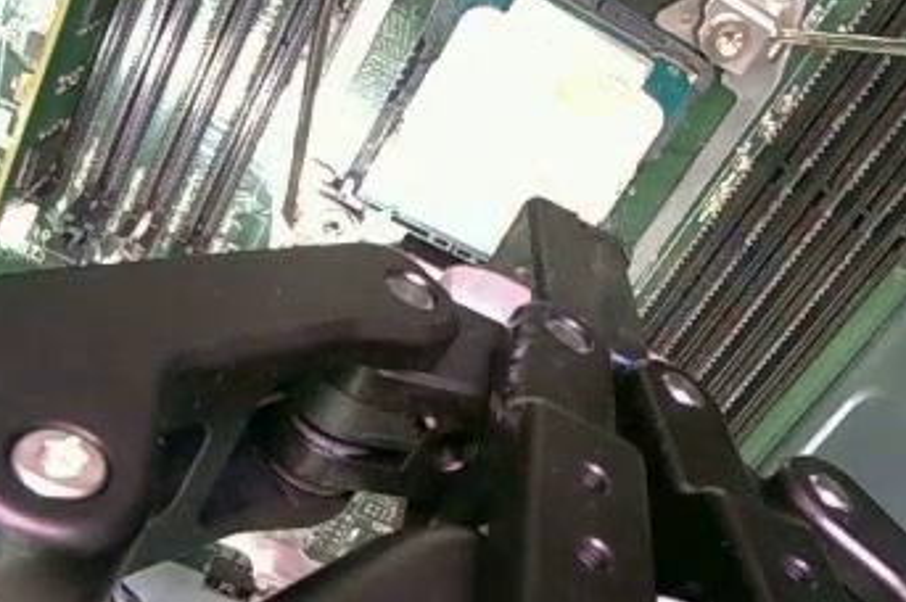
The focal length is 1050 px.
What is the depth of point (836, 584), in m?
0.10
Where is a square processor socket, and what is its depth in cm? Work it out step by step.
Position in the image: (532, 104)
Edges: (459, 243), (588, 25)
Apparent size = √((588 - 459)² + (243 - 25)²) = 253 px
True size ≈ 5.1 cm
Distance = focal length × true size / apparent size = 1050 × 5.1 / 253 = 21.2 cm
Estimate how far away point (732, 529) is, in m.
0.10
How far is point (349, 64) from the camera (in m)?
0.20
